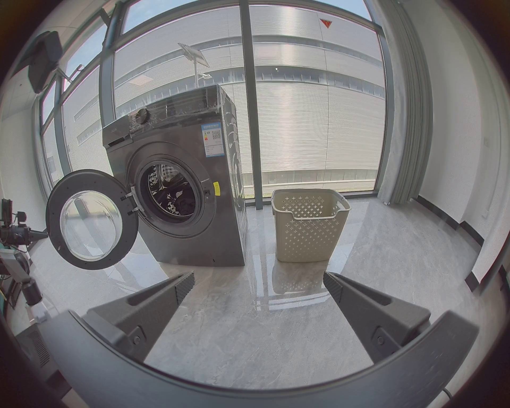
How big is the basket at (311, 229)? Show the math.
Actual span ≈ 42.1 cm
Edges: (311, 188), (311, 262)
Span in the image = 262 - 188 = 74 px
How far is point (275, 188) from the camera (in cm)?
133.7
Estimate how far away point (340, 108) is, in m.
0.97
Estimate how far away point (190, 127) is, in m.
0.40
